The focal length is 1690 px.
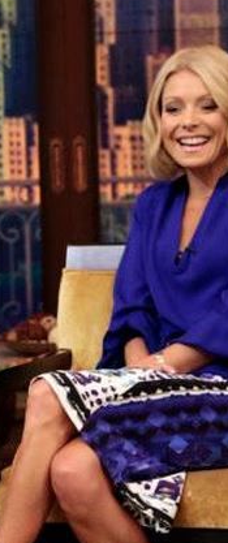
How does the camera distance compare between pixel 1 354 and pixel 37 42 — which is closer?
pixel 1 354

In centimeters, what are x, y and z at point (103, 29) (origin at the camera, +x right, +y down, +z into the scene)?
(-4, -96, 673)

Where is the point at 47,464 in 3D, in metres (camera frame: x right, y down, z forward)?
(-0.10, 0.30, 2.65)

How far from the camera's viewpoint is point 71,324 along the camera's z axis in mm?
3231

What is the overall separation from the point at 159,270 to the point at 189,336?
0.19m

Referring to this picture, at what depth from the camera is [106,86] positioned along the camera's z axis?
6731 mm

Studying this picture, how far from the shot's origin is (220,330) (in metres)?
2.86

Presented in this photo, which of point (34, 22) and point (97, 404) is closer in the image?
point (97, 404)

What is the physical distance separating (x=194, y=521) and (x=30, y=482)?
0.93 ft

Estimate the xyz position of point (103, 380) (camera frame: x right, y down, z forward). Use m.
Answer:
(-0.02, 0.18, 2.76)

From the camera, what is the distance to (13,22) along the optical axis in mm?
6743

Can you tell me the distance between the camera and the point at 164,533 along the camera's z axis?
2679 millimetres

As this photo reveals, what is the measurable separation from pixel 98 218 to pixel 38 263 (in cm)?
31

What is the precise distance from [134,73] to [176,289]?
384cm

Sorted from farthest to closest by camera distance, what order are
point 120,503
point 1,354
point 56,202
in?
1. point 56,202
2. point 1,354
3. point 120,503

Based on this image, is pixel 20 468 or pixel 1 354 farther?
pixel 1 354

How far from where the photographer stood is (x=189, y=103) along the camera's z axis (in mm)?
2973

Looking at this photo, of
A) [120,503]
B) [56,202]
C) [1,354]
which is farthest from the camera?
[56,202]

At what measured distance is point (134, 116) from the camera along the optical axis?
6.75 metres

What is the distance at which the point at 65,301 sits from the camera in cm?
324

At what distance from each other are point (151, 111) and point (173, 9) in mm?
3740

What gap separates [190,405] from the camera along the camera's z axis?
2.78 metres

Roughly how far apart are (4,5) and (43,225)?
2.93ft
